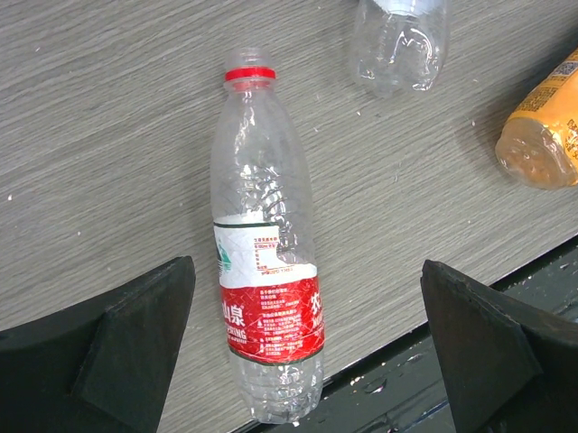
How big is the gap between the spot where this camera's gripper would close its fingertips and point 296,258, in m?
0.077

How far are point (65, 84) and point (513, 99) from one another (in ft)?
1.071

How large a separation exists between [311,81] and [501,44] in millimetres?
158

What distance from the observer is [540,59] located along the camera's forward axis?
30.3cm

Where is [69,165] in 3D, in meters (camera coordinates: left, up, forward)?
(0.142, 0.033, 0.261)

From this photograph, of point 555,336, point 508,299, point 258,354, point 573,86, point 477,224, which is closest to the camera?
point 555,336

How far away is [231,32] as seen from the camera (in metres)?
0.267

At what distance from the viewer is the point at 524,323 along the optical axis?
0.079m

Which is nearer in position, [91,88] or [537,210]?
[91,88]

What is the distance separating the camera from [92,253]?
0.267m

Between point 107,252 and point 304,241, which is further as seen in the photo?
point 107,252

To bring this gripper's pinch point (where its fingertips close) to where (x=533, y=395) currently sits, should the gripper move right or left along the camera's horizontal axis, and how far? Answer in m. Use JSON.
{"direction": "right", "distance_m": 0.040}

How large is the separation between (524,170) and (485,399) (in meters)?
0.242

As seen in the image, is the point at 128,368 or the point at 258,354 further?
the point at 258,354

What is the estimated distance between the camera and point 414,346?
0.308 meters

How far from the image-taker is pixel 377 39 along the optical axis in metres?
0.231

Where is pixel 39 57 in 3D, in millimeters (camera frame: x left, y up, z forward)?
(156, 100, 253)

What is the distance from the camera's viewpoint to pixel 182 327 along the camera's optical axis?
5.54 inches

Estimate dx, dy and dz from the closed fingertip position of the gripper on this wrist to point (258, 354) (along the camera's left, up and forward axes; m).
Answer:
(0.024, -0.062, 0.079)

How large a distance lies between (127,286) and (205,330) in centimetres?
18.2

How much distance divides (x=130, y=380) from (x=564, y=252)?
1.175 ft

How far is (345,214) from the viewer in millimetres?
290

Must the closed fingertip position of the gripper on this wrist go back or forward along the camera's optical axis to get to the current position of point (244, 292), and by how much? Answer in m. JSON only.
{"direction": "forward", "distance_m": 0.078}

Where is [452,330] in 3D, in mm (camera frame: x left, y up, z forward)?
(-49, -34, 112)

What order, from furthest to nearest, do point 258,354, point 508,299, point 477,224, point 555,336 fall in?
point 477,224, point 258,354, point 508,299, point 555,336

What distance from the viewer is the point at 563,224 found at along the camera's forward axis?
0.319m

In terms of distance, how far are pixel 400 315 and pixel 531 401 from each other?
24.0 centimetres
